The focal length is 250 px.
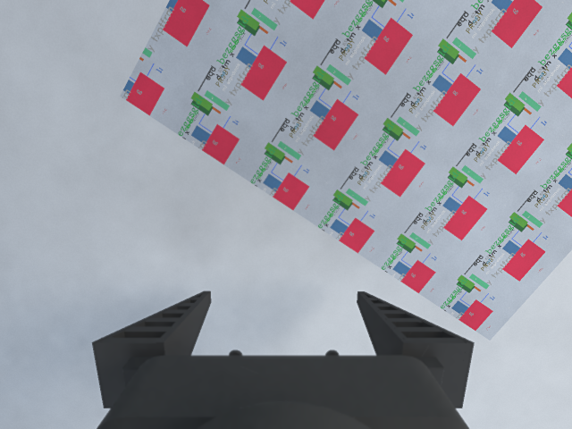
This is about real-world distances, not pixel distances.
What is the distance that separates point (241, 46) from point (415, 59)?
102 millimetres

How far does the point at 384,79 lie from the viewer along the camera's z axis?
150 mm

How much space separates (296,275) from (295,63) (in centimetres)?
13.3

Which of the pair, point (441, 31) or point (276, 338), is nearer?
point (441, 31)

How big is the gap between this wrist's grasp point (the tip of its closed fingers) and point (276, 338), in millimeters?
48

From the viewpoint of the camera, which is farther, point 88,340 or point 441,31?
point 88,340

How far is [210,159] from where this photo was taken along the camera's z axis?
0.158 meters

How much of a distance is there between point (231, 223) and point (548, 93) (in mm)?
211

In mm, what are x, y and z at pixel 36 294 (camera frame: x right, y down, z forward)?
(-172, 55, 173)

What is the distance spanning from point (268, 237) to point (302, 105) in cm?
8.6

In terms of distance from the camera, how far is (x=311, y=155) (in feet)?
0.516

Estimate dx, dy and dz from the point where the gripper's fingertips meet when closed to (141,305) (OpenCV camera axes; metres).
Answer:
(-0.100, 0.013, 0.022)

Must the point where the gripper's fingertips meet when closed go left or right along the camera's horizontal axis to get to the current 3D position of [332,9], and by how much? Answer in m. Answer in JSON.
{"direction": "right", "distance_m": 0.028}

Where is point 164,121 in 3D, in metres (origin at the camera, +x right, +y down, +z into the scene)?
(-0.074, -0.056, 0.153)

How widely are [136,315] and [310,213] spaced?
5.58 inches

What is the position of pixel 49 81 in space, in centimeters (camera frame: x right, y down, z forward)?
(-14.0, -7.9, 14.9)

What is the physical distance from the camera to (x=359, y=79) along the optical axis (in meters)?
0.150

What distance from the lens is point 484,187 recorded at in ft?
0.531

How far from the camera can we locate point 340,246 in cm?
16.8

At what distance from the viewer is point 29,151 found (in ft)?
0.512

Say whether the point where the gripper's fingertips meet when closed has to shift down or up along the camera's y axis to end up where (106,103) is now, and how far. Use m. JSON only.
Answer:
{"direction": "up", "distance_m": 0.117}

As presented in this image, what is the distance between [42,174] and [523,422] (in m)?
0.388

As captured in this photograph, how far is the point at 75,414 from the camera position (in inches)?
7.52

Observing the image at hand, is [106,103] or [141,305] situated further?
[141,305]

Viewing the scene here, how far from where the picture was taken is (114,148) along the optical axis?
156 millimetres
